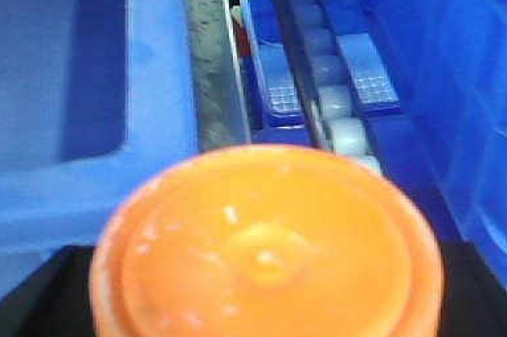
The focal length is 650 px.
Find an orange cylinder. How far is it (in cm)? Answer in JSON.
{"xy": [266, 268], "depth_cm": 8.5}
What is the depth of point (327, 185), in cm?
9.6
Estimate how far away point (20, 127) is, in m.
0.433
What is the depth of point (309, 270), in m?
0.085
